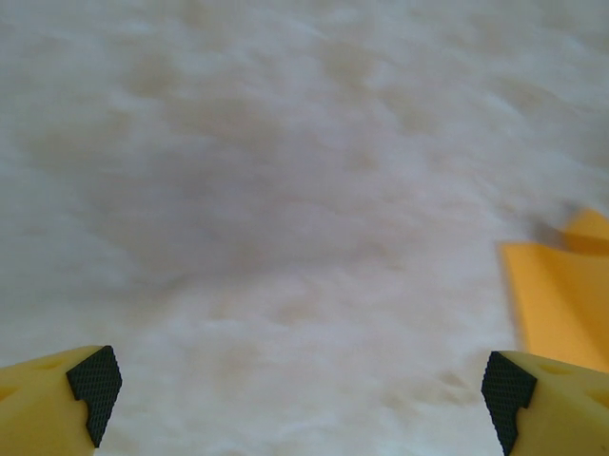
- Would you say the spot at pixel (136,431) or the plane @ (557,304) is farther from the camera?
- the plane @ (557,304)
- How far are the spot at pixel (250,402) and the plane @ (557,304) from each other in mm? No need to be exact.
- 196 millimetres
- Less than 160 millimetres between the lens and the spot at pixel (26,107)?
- no
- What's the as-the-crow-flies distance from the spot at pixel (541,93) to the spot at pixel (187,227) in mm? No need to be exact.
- 267 millimetres
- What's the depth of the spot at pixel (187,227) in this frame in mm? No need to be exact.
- 226 millimetres
